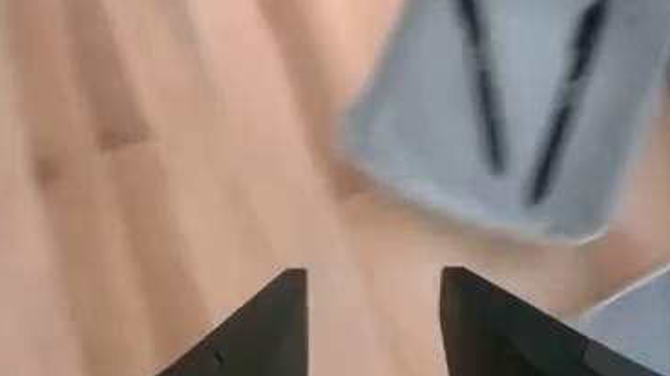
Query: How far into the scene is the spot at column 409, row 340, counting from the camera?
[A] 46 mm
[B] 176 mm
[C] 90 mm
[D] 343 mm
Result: [D] 343 mm
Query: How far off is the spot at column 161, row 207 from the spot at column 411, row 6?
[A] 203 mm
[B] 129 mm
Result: [A] 203 mm
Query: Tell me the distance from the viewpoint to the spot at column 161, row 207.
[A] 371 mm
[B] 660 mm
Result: [A] 371 mm
